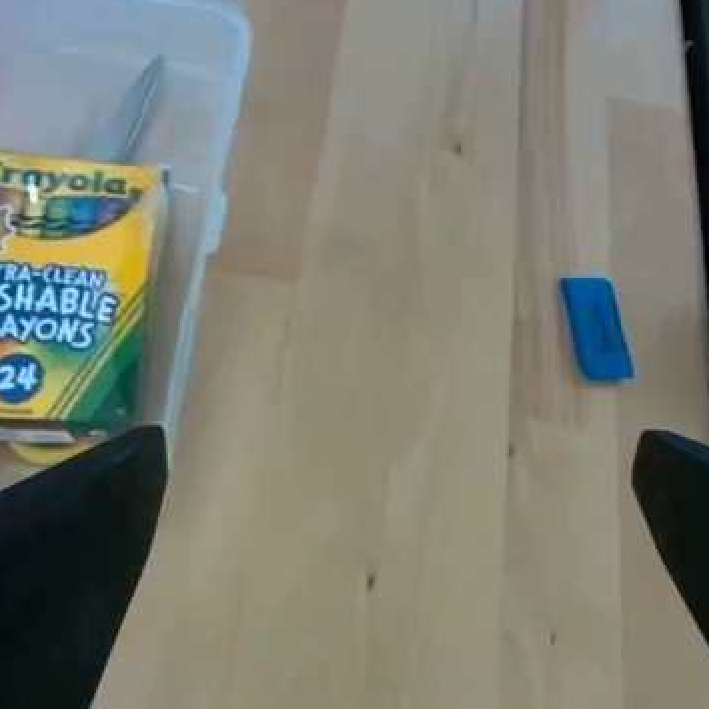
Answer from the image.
### Someone mistakenly called the bigger of these two the smaller one. Which did they call smaller, the yellow-green crayon box at 20,358 or the eraser? Return JSON.
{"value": "the yellow-green crayon box"}

### Should the operator aim the camera further left or right to push the eraser out of the frame sooner? Return JSON.
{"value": "left"}

### Assuming x increases rightward, does the eraser have a larger x-coordinate than the image's centre pixel? Return JSON.
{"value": "yes"}

